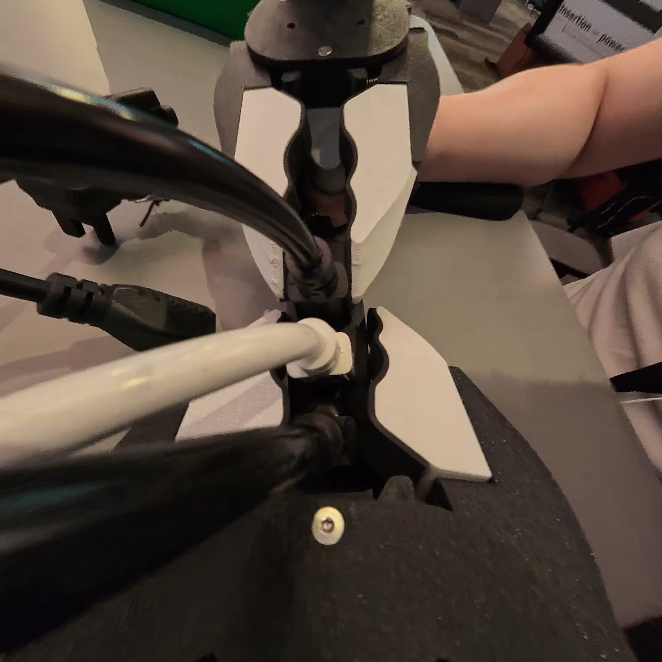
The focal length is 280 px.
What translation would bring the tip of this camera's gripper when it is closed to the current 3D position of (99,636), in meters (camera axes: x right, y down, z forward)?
(-0.031, 0.050, -0.106)

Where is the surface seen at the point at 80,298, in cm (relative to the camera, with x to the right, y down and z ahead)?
(-9.8, -1.3, 10.9)

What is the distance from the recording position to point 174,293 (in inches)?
6.52

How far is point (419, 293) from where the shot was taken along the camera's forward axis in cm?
22.1

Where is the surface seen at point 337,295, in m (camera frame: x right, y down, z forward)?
(0.002, -0.012, 0.095)

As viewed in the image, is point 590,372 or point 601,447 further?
point 590,372

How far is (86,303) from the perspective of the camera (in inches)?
4.37

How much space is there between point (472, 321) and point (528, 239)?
0.15 metres

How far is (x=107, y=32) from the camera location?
0.810 ft

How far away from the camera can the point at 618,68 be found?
243 millimetres

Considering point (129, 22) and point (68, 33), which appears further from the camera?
point (129, 22)

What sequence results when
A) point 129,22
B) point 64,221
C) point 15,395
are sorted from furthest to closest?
point 129,22
point 64,221
point 15,395

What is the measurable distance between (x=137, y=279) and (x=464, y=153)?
27.2 centimetres

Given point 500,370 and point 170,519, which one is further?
point 500,370

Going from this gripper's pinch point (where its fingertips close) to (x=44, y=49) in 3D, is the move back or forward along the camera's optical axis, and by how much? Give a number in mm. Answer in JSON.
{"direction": "forward", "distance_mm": 74}

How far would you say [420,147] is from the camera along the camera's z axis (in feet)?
0.35

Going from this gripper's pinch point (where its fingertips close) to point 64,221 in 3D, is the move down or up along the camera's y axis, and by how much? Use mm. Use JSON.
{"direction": "up", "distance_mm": 48}

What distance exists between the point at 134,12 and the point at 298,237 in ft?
1.31

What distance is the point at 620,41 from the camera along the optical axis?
0.48m

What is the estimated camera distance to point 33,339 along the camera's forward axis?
136mm

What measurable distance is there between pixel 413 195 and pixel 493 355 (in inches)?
6.20

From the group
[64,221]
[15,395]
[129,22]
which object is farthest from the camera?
[129,22]

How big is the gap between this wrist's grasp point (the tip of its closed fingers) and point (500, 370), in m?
0.15

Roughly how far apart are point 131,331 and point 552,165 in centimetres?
37.8

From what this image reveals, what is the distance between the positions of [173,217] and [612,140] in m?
0.39

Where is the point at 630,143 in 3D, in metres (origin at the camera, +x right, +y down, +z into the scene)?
(0.281, -0.176, 0.260)

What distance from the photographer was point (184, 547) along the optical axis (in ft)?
0.14
